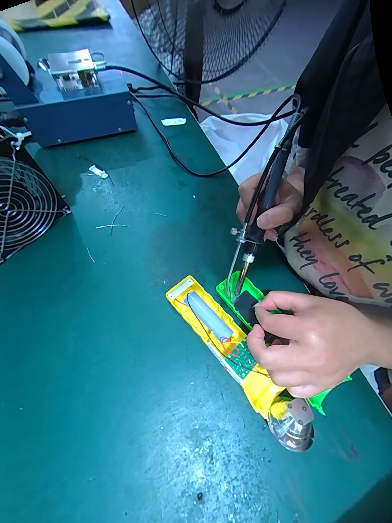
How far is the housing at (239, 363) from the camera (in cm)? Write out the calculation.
Edge pixels: (181, 280), (311, 446)
Physical size across the line of sight ≈ 23.5 cm
Apparent size = sqrt((311 - 181)^2 + (446 - 280)^2) = 211 px
Focal length ≈ 210 px
Distance from the camera = focal length * physical size / apparent size = 210 * 23.5 / 211 = 23.4 cm
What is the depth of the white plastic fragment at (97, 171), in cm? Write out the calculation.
Edge pixels: (89, 167), (107, 177)
Physical size across the line of sight ≈ 3.7 cm
Apparent size = sqrt((107 - 89)^2 + (177 - 167)^2) = 21 px
Distance from the camera = focal length * physical size / apparent size = 210 * 3.7 / 21 = 37.0 cm
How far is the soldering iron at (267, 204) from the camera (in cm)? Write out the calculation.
Edge pixels: (307, 110), (227, 291)
Physical size across the line of sight ≈ 22.2 cm
Apparent size = sqrt((307 - 227)^2 + (291 - 110)^2) = 198 px
Distance from the camera = focal length * physical size / apparent size = 210 * 22.2 / 198 = 23.5 cm
